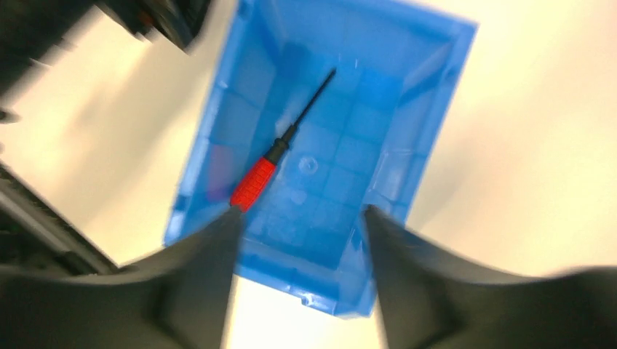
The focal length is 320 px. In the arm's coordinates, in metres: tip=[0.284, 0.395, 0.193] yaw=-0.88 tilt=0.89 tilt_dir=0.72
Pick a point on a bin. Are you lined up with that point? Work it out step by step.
Bin: pixel (407, 109)
Going straight down, the gripper lands at: (312, 192)
Gap right in the image ~ 0.085 m
Gap up in the image ~ 0.074 m
Image right, in the arm's axes = (cos(yaw), sin(yaw)) = (cos(-0.88), sin(-0.88)) = (0.637, -0.771)
Image up, in the arm's axes = (-sin(yaw), cos(yaw)) = (0.771, 0.637)
Move = gap right * image right + gap up * image up = 0.085 * (0.637, -0.771) + 0.074 * (0.771, 0.637) = (0.111, -0.018) m
New position = tip + move = (0.284, 0.395) + (0.111, -0.018) = (0.395, 0.377) m
Distance to move = sqrt(0.111**2 + (-0.018)**2) = 0.112 m
Lined up (within 0.02 m)? 0.112 >= 0.02, so no
